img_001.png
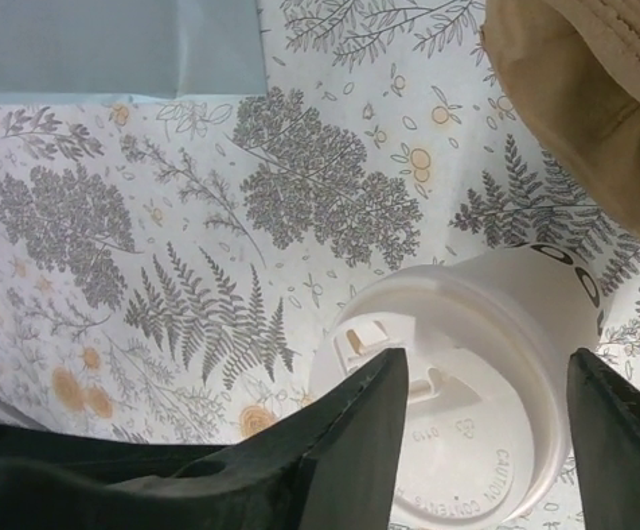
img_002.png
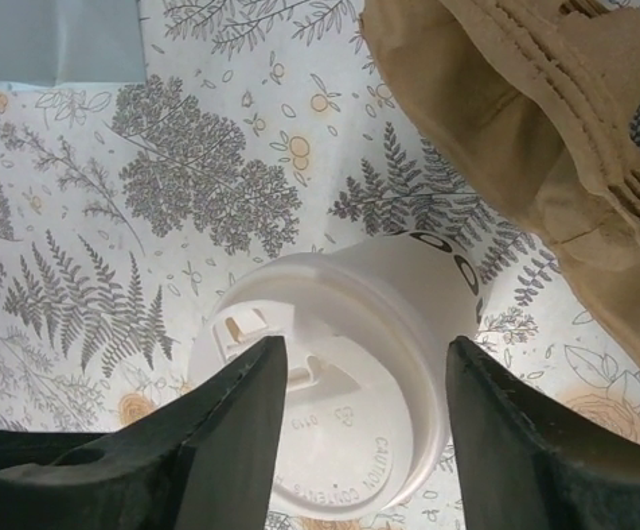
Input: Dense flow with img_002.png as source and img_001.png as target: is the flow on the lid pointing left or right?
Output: right
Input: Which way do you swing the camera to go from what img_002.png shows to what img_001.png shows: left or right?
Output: left
